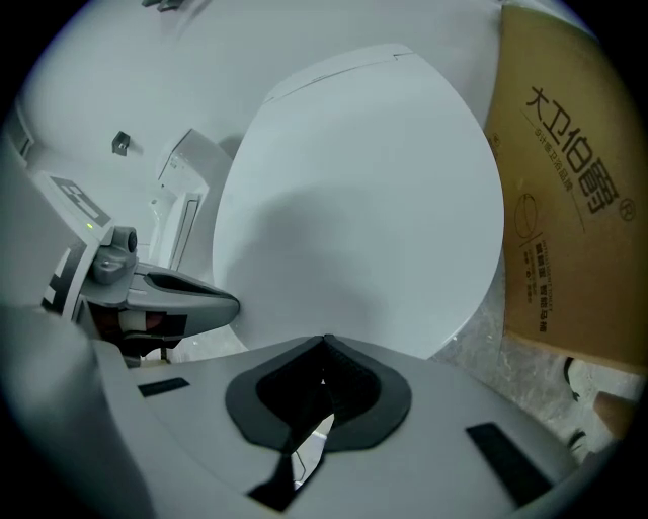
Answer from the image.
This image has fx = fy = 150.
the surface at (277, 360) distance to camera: 2.8 inches.
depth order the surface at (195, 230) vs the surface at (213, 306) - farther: The surface at (195, 230).
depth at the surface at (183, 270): 19.8 inches.
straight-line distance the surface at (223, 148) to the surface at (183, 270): 29.5 inches.
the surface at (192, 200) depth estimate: 20.3 inches.
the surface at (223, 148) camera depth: 27.5 inches.
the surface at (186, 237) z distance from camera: 19.5 inches.
